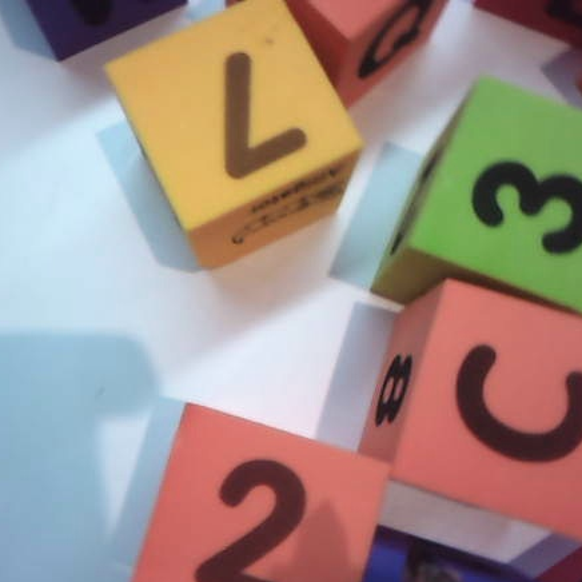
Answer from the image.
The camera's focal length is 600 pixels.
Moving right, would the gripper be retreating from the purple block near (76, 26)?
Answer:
Yes.
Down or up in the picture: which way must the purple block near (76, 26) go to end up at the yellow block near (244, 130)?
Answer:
Down.
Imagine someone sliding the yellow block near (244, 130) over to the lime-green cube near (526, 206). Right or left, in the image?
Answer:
Right.
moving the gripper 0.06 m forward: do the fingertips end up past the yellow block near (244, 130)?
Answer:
No.
